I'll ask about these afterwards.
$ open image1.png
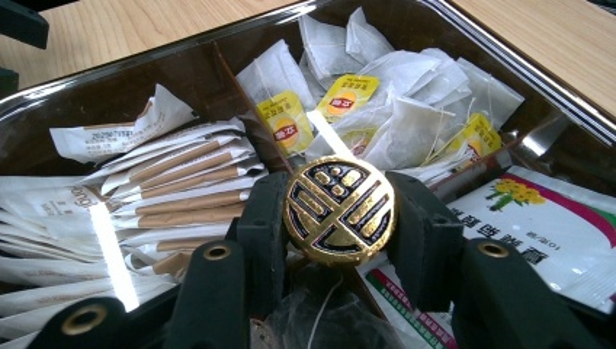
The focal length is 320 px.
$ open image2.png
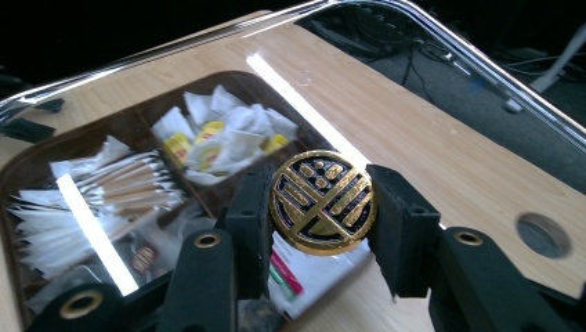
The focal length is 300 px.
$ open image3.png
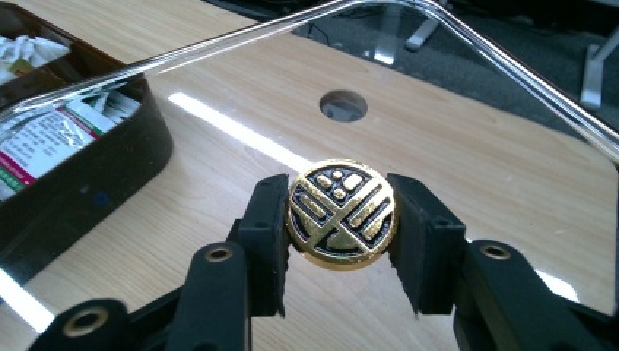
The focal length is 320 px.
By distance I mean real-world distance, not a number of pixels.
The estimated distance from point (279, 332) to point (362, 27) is 167 cm.
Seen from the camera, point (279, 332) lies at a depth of 20 cm.
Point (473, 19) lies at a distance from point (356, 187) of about 209 cm.
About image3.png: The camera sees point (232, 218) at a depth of 25 cm.
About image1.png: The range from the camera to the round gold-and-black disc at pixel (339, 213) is 8 cm.
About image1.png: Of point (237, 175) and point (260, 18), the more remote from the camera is point (260, 18).
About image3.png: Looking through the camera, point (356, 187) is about 9 cm away.
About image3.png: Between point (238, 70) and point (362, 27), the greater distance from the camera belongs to point (362, 27).
